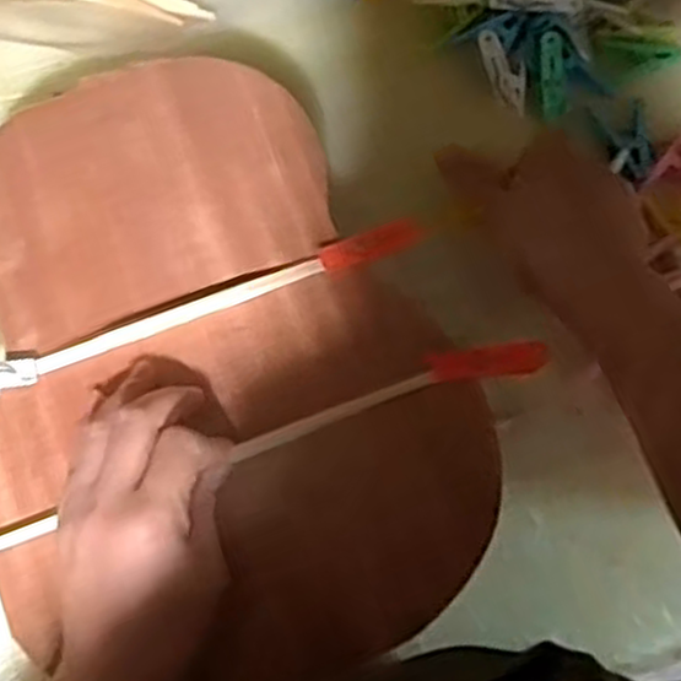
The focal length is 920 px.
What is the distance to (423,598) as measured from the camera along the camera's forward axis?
18.22 inches

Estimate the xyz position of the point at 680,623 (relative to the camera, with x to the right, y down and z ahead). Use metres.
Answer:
(0.179, 0.149, 0.542)

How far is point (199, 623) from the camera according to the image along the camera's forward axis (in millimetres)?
420

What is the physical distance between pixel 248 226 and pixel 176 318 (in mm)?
62

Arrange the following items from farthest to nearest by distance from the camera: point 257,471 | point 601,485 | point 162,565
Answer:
point 601,485 → point 257,471 → point 162,565

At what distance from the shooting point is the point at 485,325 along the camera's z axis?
58.1 cm

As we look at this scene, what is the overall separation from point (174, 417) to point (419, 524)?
13.0 centimetres

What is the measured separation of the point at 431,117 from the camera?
589mm

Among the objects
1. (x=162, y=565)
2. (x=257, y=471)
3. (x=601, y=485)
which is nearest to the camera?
(x=162, y=565)

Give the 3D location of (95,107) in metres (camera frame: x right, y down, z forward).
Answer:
(-0.136, -0.129, 0.487)

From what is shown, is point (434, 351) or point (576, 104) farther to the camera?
point (576, 104)

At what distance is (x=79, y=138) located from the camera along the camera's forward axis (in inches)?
19.00

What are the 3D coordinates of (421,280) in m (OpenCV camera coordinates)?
(0.049, -0.038, 0.582)

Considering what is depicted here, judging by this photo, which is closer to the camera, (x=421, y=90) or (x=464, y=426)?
(x=464, y=426)

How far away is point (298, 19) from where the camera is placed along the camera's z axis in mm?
584

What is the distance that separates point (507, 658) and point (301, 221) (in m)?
0.23

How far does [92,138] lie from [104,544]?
0.22 m

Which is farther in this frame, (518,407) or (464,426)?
(518,407)

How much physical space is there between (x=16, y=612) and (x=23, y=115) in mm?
258

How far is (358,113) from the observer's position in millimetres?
586

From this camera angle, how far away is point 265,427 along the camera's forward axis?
1.536ft

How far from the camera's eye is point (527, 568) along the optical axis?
1.755 ft

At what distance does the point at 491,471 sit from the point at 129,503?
0.18 meters
